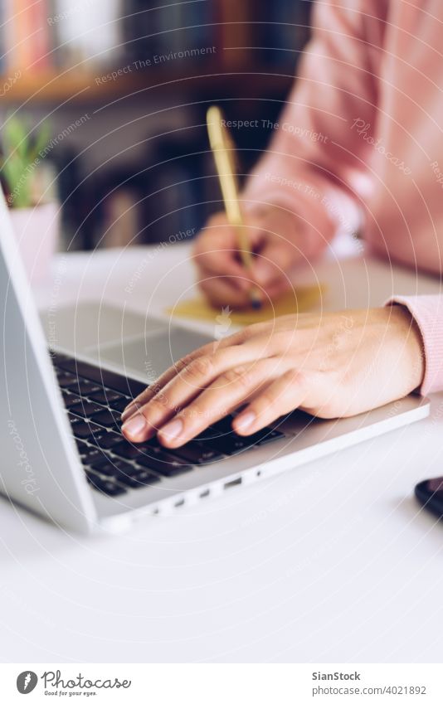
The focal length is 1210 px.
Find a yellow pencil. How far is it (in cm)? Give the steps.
Pixel: (230, 188)
Edge pixels: (211, 105), (256, 308)
Apparent size = √((256 - 211)² + (308 - 105)²) = 208 px
Actual size ≈ 17.4 cm
Depth = focal length × actual size / apparent size = 1210 × 17.4 / 208 = 101.2 cm
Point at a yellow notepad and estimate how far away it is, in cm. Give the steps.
Pixel: (250, 315)
Edge pixels: (169, 313), (320, 298)
Apparent size = √((320 - 169)² + (313 - 298)²) = 152 px
Actual size ≈ 11.7 cm
Depth = focal length × actual size / apparent size = 1210 × 11.7 / 152 = 93.1 cm
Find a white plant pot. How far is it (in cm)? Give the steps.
Pixel: (36, 238)
Edge pixels: (36, 206), (37, 283)
Apparent size = √((37 - 36)² + (283 - 206)²) = 77 px
Actual size ≈ 6.5 cm
Depth = focal length × actual size / apparent size = 1210 × 6.5 / 77 = 102.1 cm
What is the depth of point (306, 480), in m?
0.69
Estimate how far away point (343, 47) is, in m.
1.14
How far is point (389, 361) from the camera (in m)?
0.76
